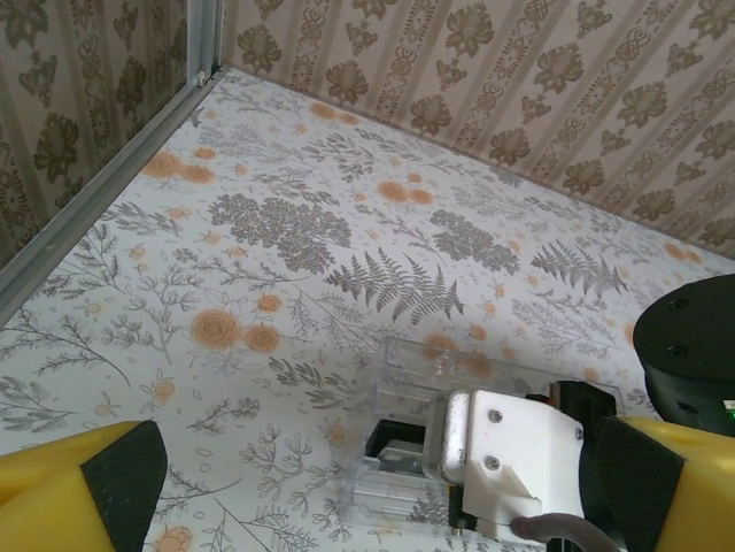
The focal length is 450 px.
Depth-wise, the spot at pixel x=659, y=257 exceeds the spot at pixel x=123, y=312 by 33.7 centimetres.
From the lens, the spot at pixel x=299, y=422 is about 35.9 centimetres away.
The spot at pixel x=658, y=301 and the spot at pixel x=123, y=312 are 37.6 centimetres apart.
The direct distance between the spot at pixel x=16, y=299 and the spot at pixel x=77, y=27 works out to 25.5 centimetres.
Comparing how far the spot at pixel x=66, y=169 and the spot at pixel x=658, y=301 are from the camera, the nearer is the spot at pixel x=658, y=301.
The camera's distance to the spot at pixel x=77, y=27 is greater than its distance to the spot at pixel x=16, y=299 by 5.8 centimetres.
